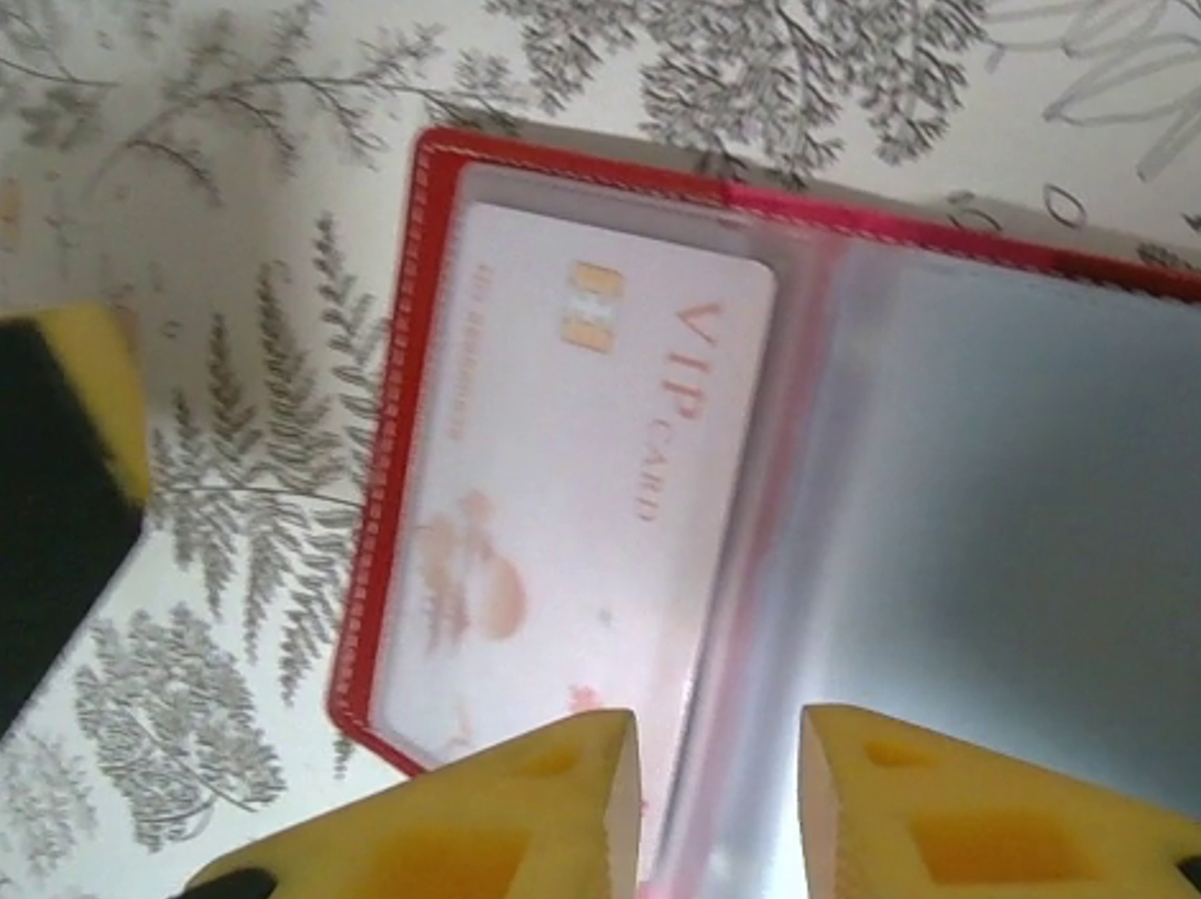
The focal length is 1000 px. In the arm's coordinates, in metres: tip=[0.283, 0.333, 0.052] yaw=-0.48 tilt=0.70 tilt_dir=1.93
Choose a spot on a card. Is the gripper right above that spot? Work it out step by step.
Card: at (594, 358)
Where the gripper would land: (874, 657)
Gap right in the picture ~ -0.044 m
Gap up in the picture ~ 0.038 m
Picture right, in the arm's axes = (cos(yaw), sin(yaw)) = (cos(-0.48), sin(-0.48)) = (0.887, -0.462)
Picture up, in the arm's axes = (-sin(yaw), cos(yaw)) = (0.462, 0.887)
Move = gap right * picture right + gap up * picture up = -0.044 * (0.887, -0.462) + 0.038 * (0.462, 0.887) = (-0.021, 0.054) m
Target = tip + move = (0.283, 0.333) + (-0.021, 0.054) = (0.262, 0.387) m
Distance to move = sqrt((-0.021)**2 + 0.054**2) = 0.058 m
Lined up (within 0.02 m)? 0.058 >= 0.02, so no
